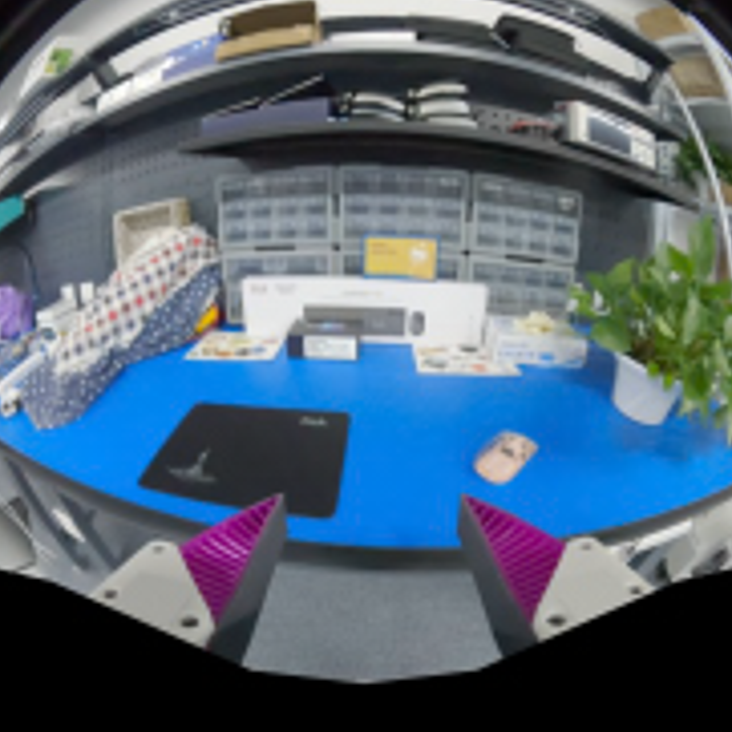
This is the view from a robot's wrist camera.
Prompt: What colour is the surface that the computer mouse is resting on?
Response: The computer mouse is resting on a bright blue tabletop.

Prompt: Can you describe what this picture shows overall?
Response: A two-fingered gripper points at a workbench with a mouse mat, a computer mouse, a leafy plant in a white pot and some boxes on it. Patterned fabric lies at the left, and clear drawer units stand at the back. Above them are shelves holding various boxes and equipment.

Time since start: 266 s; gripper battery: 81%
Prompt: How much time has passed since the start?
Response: 266 s

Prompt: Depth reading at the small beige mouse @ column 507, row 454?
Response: 41.8 cm

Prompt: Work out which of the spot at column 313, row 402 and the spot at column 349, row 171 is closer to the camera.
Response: The spot at column 313, row 402

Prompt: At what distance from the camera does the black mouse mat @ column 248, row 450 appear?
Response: 44.5 cm

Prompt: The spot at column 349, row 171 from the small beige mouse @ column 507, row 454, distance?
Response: 62.8 cm

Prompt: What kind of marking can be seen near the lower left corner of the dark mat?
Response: There is a small pale grey design, shaped a bit like a tower, near that corner.

